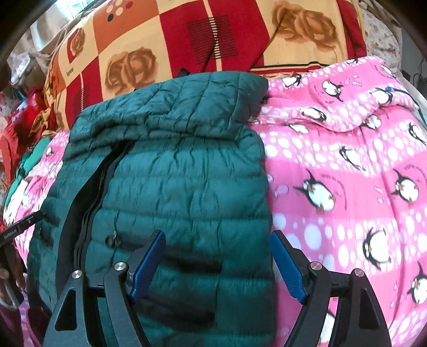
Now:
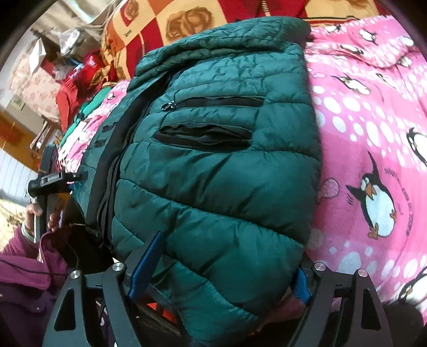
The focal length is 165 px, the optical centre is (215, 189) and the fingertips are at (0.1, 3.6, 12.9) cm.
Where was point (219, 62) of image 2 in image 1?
[160, 160]
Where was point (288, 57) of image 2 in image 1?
[246, 170]
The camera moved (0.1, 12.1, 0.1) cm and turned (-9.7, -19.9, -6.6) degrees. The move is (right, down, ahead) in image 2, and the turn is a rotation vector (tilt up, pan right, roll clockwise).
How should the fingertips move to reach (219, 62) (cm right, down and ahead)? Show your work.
In image 1: (160, 160)
Lens distortion: too large to triangulate
Depth by eye ~ 19.6 cm
Right of the camera ~ 0.6 cm
Down from the camera ~ -19.3 cm
Offset = (right, down, depth) - fingertips = (0.6, -19.3, 19.6) - (0.1, 3.6, 12.9) = (0.5, -22.9, 6.7) cm
If I closed now, would that point be between the fingertips? no
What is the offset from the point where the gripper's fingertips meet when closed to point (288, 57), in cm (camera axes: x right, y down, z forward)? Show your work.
In image 1: (246, 170)
Lens distortion: too large to triangulate
Depth by eye ~ 13.8 cm
Right of the camera ~ 8.9 cm
Down from the camera ~ -16.1 cm
Offset = (right, down, depth) - fingertips = (8.9, -16.1, 13.8) - (0.1, 3.6, 12.9) = (8.8, -19.7, 0.9) cm
If I closed now, would that point be between the fingertips? no
